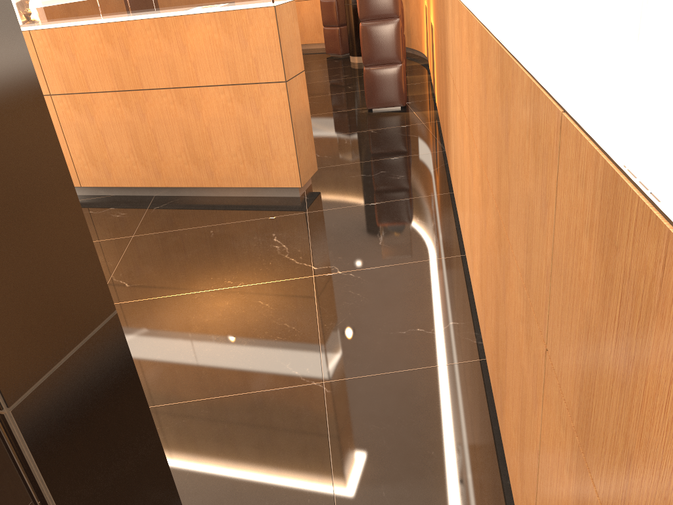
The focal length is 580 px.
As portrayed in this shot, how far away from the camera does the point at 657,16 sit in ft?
2.04

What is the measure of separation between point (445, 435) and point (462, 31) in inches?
75.0

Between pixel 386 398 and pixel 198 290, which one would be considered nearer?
pixel 386 398

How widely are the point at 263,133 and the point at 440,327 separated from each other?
2.31m

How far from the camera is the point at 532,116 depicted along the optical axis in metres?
1.28

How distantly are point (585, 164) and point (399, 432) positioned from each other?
5.54ft

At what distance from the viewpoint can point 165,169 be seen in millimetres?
4936

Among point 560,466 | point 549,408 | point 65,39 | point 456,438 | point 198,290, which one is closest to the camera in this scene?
point 560,466

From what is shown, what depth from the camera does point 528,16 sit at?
1293 mm

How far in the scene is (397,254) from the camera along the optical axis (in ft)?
12.1

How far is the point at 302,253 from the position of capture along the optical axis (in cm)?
385

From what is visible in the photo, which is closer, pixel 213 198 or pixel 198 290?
pixel 198 290

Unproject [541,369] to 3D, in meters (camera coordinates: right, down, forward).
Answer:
(0.47, 0.26, 1.32)

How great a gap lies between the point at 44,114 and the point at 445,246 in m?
2.75

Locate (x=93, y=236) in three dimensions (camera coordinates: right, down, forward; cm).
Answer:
(-188, -12, 451)

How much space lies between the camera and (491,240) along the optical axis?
213 centimetres

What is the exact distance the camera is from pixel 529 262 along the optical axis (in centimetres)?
140

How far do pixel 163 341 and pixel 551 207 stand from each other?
8.04 ft

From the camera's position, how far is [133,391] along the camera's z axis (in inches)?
66.3

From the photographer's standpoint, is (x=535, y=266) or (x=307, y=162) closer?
(x=535, y=266)

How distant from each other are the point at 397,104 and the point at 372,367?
186 inches

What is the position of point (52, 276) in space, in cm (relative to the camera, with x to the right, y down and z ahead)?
(-67, 6, 138)

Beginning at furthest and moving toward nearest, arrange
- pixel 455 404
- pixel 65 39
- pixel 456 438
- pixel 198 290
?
pixel 65 39 > pixel 198 290 > pixel 455 404 > pixel 456 438
